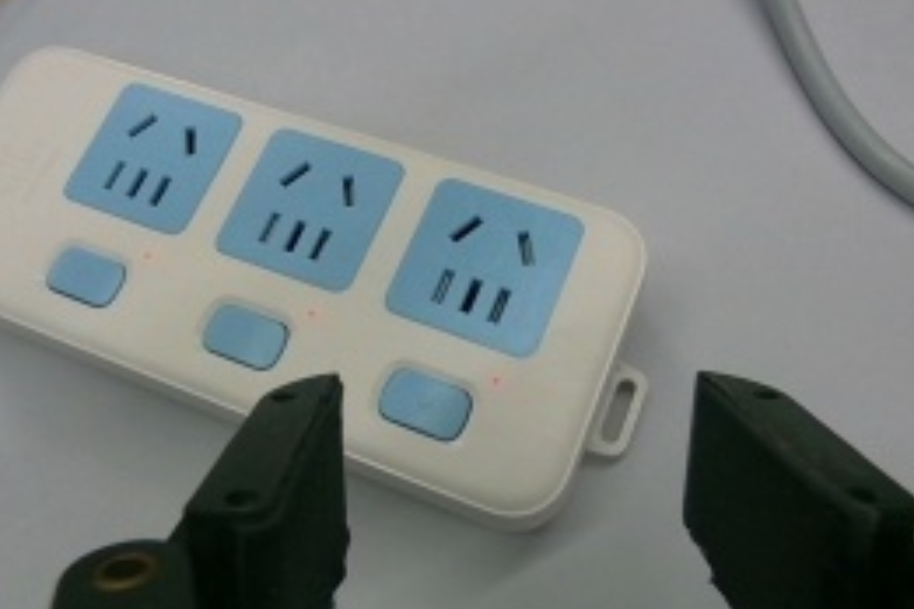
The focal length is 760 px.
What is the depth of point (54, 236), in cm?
17.6
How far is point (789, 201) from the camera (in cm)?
19.2
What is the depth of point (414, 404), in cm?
15.4
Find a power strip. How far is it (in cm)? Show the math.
Pixel: (274, 281)
Opposite edges: (201, 401), (316, 123)
Apparent size = √((316 − 201)² + (401 − 123)²) = 301 px
True size ≈ 7.0 cm
Depth = focal length × true size ÷ apparent size = 760 × 7.0 ÷ 301 = 17.7 cm
